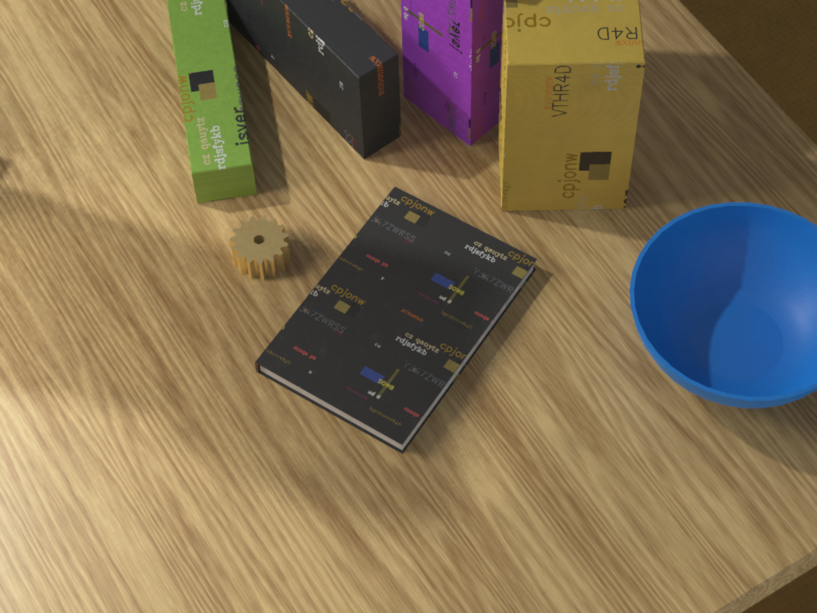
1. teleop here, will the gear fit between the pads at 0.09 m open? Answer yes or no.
yes
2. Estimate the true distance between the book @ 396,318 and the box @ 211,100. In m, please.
0.2 m
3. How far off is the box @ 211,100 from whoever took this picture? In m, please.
1.4 m
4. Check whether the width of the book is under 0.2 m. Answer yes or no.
yes
